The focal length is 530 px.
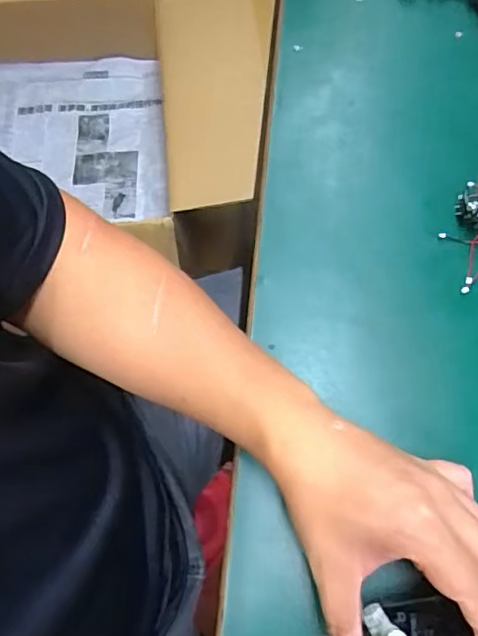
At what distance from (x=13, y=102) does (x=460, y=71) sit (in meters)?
0.64

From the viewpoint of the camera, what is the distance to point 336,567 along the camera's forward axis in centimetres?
31.5

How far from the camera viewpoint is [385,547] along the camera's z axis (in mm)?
300

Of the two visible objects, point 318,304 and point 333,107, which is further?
point 333,107

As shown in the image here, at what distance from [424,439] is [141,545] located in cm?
22.6

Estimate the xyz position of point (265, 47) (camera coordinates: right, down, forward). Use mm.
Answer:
(34, -359, 668)

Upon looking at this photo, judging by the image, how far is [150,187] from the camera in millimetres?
728

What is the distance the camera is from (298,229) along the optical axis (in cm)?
43.7

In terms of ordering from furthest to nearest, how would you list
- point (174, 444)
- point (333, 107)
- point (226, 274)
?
1. point (226, 274)
2. point (174, 444)
3. point (333, 107)

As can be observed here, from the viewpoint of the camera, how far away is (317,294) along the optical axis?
1.386 ft

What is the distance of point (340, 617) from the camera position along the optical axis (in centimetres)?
31.1

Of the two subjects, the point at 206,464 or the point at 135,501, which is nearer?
the point at 135,501

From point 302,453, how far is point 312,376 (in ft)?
0.27

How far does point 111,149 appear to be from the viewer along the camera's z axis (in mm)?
761

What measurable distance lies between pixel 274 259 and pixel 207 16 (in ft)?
1.44

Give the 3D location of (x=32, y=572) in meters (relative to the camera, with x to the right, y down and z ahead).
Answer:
(-0.104, 0.128, 0.299)

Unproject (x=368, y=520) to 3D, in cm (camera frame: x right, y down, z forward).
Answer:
(7.2, 11.0, 30.4)

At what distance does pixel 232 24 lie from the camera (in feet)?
2.21

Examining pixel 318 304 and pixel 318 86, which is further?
pixel 318 86

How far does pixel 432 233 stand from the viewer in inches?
16.62

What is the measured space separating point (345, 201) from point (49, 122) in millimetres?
520

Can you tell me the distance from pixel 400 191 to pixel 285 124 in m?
0.12

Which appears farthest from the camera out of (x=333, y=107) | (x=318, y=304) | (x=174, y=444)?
(x=174, y=444)
